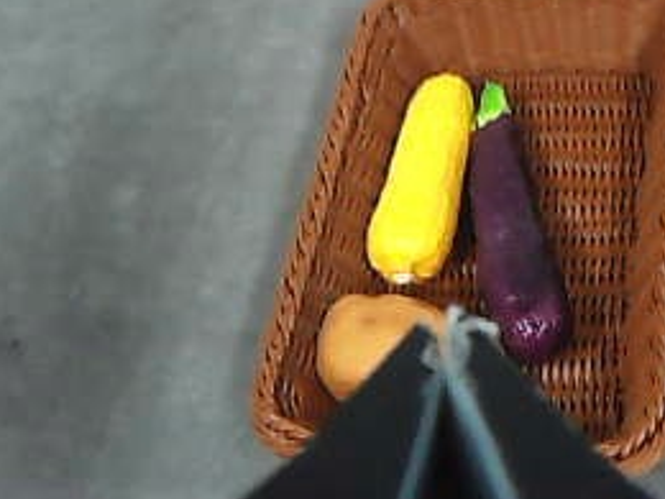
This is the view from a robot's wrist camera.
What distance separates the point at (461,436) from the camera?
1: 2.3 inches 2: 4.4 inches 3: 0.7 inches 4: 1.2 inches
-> 2
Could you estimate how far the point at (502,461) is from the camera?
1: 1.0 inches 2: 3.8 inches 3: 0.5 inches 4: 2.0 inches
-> 2
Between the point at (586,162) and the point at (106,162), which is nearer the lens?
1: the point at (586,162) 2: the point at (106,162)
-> 1
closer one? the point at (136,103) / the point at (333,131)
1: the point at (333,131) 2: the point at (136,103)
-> 1
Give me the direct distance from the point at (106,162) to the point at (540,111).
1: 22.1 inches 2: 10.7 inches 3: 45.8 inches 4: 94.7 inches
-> 2
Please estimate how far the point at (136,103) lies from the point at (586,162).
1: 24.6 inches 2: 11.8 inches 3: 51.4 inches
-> 2
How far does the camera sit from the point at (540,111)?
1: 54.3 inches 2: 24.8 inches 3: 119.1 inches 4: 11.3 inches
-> 2
